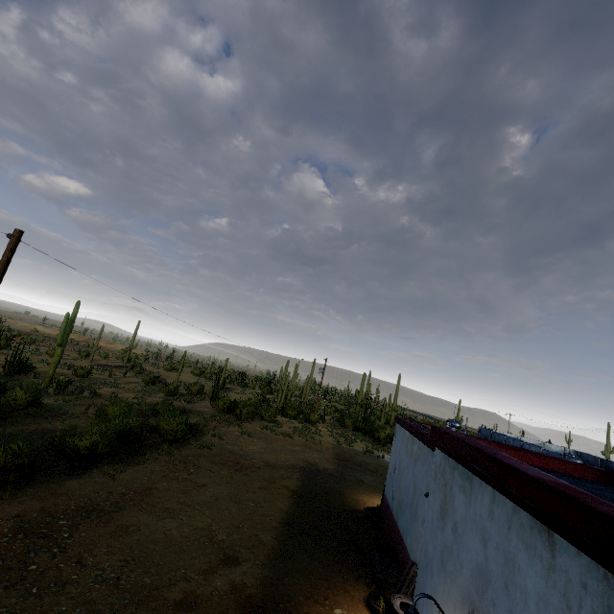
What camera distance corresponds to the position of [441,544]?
3.61 meters

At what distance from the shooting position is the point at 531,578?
2.14 metres

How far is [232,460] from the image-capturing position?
16984 millimetres

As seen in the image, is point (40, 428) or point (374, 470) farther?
point (374, 470)

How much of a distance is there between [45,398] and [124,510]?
63.2 feet

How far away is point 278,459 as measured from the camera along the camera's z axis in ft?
62.4

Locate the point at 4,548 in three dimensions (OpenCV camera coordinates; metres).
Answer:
(-6.96, 5.55, 7.06)

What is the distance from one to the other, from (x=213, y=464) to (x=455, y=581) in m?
14.8

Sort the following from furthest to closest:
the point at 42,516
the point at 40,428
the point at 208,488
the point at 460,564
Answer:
the point at 40,428 > the point at 208,488 > the point at 42,516 > the point at 460,564

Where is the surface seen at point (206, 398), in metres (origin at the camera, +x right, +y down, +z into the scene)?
(-13.47, 12.31, 41.25)

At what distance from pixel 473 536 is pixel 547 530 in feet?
3.73

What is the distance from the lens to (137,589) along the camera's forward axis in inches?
264

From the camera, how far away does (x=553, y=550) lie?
201 cm

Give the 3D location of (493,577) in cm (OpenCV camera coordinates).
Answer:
(155, 224, 255)

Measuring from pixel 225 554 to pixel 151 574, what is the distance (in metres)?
2.01

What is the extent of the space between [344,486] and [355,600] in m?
8.64

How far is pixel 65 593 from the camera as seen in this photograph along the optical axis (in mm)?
6207

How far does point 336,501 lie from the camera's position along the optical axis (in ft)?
46.5

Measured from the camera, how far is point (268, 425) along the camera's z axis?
2945 cm

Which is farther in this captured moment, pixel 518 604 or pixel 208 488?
pixel 208 488

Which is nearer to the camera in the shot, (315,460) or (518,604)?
(518,604)

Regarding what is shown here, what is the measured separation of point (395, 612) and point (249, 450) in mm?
14432

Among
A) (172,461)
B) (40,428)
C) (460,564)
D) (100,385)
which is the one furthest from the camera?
(100,385)
